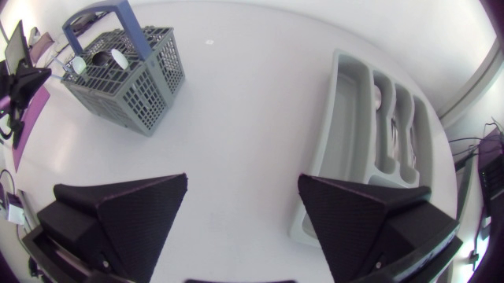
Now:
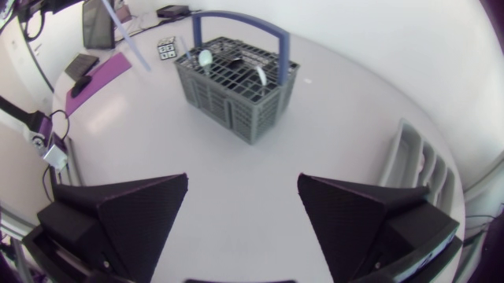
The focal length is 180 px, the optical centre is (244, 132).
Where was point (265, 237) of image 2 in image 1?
[189, 239]
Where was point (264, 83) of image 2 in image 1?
[124, 66]
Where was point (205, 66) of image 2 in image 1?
[83, 72]
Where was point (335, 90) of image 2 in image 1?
[244, 41]
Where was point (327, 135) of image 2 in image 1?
[237, 95]
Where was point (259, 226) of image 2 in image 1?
[179, 229]
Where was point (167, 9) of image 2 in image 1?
[76, 22]
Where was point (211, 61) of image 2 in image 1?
[85, 65]
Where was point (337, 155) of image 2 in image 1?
[254, 115]
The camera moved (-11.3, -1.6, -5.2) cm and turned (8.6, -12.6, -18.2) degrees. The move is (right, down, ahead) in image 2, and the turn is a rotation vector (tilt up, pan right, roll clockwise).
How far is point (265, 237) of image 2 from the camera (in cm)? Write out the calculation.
Match in image 1: (189, 239)
Lens distortion: too large to triangulate
Depth by eye: about 25.3 cm
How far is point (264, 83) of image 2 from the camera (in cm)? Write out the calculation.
Match in image 1: (124, 66)
Lens distortion: too large to triangulate
Depth by eye: about 27.2 cm
